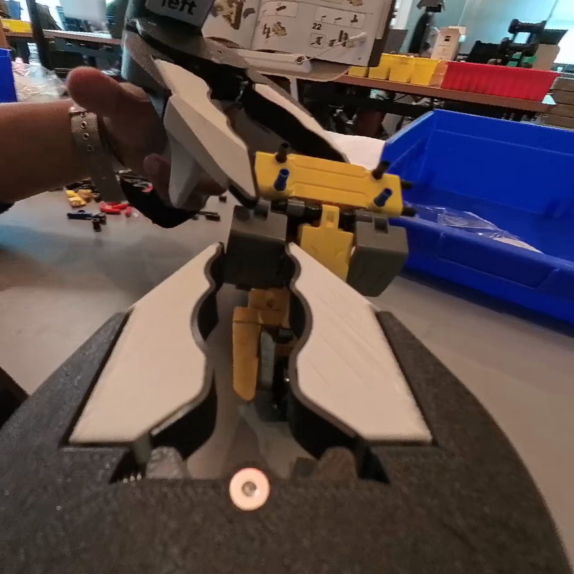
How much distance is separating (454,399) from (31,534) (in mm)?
80

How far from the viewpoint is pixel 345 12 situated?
468mm

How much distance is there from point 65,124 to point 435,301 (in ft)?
1.037

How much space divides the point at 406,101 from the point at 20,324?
2127 millimetres

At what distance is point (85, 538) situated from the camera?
0.045 m

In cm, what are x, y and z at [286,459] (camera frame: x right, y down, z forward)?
(-0.1, 8.4, 16.5)

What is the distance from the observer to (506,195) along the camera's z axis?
489 millimetres

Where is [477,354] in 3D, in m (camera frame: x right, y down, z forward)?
(0.130, 0.046, 0.245)

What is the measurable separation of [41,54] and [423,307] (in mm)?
2048

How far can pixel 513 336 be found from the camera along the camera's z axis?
0.873 feet

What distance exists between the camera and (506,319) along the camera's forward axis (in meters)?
0.282

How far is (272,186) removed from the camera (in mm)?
148

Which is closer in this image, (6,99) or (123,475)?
(123,475)

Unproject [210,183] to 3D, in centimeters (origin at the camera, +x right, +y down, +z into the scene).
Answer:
(-5.4, -7.3, 22.6)

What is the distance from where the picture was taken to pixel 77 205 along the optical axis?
1.092 feet

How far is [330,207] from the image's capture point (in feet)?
0.499

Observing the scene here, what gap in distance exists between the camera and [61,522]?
0.047 metres

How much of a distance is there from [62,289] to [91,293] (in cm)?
2.2

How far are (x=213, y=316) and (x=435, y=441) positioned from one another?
6.9 centimetres
